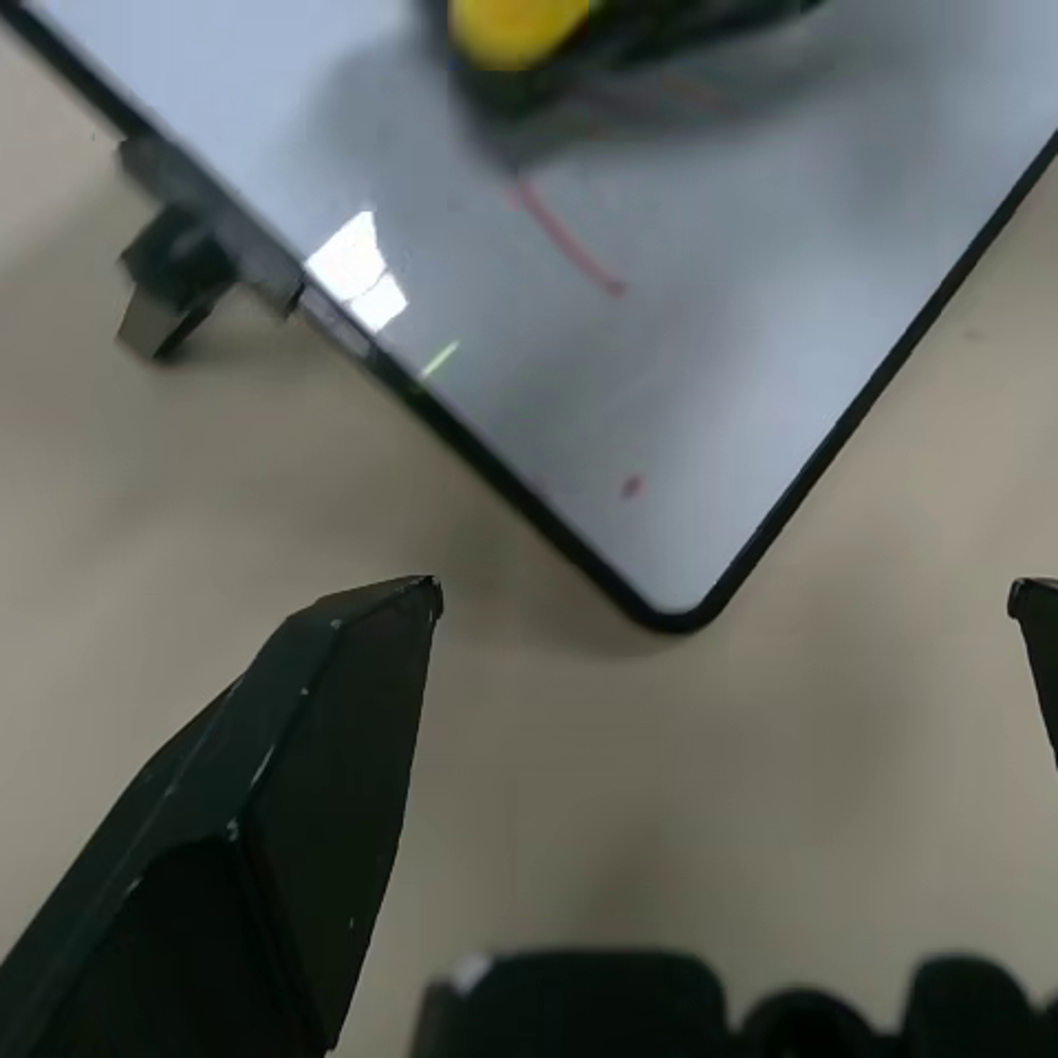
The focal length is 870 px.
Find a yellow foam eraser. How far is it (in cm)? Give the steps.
Location: (505, 34)
Edge pixels: (452, 35), (569, 35)
Apparent size = 569 - 452 = 117 px
Real size ≈ 1.8 cm
Depth = focal length · real size / apparent size = 870 · 1.8 / 117 = 13.4 cm
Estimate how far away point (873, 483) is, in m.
0.19
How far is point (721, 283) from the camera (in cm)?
17.8
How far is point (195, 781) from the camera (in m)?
0.06
